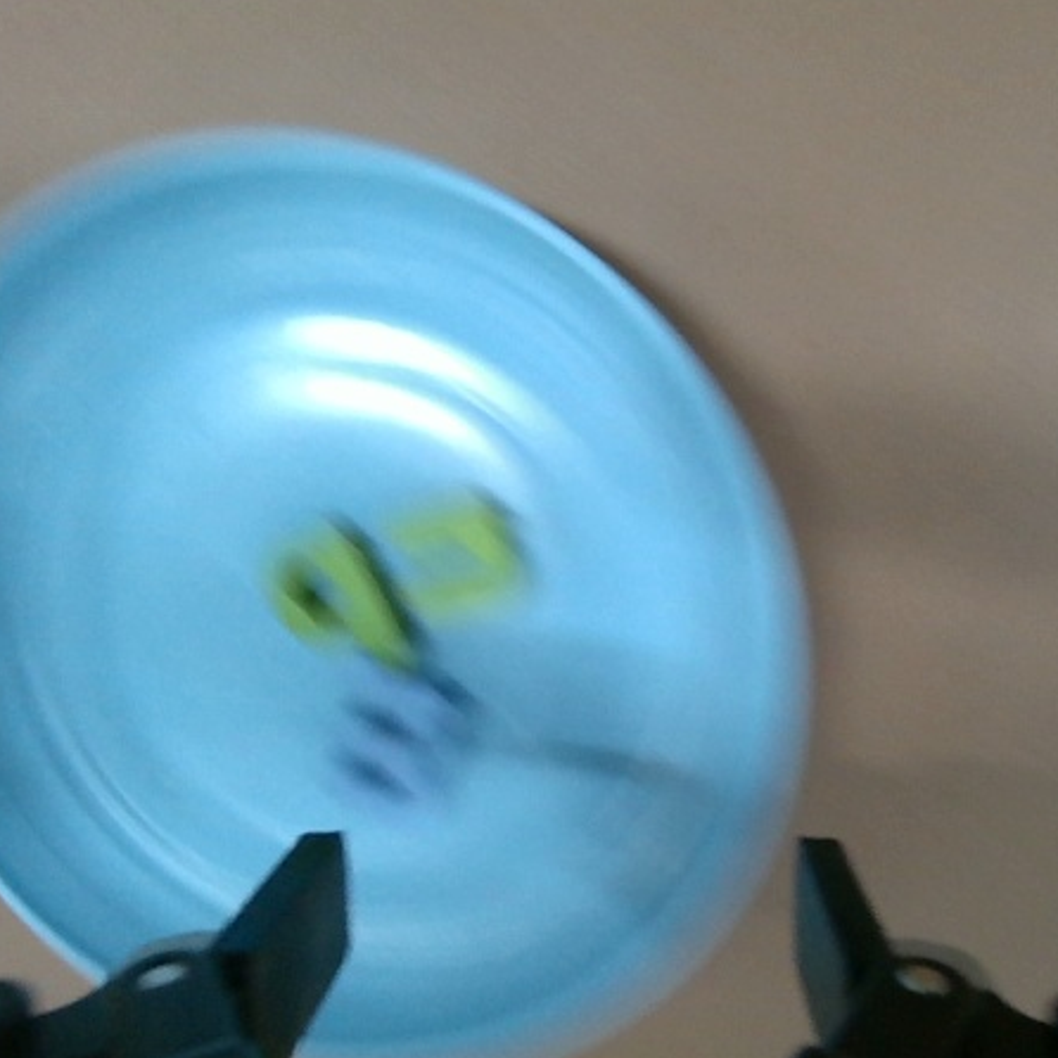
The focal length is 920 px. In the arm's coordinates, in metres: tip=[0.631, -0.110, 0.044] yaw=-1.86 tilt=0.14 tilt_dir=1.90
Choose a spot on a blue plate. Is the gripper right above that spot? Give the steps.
Blue plate: pixel (311, 501)
Going straight down, the gripper lands at: (601, 800)
Error right in the image: about -0.062 m
Error up in the image: about 0.068 m
Image right, in the arm's axes = (cos(yaw), sin(yaw)) = (cos(-1.86), sin(-1.86)) = (-0.285, -0.958)
Image up, in the arm's axes = (-sin(yaw), cos(yaw)) = (0.958, -0.285)
Move = error right * image right + error up * image up = -0.062 * (-0.285, -0.958) + 0.068 * (0.958, -0.285) = (0.083, 0.040) m
Target = tip + move = (0.631, -0.110) + (0.083, 0.040) = (0.714, -0.070) m
Length of the move = sqrt(0.083^2 + 0.040^2) = 0.092 m
Lined up (within 0.02 m)? 0.092 >= 0.02, so no
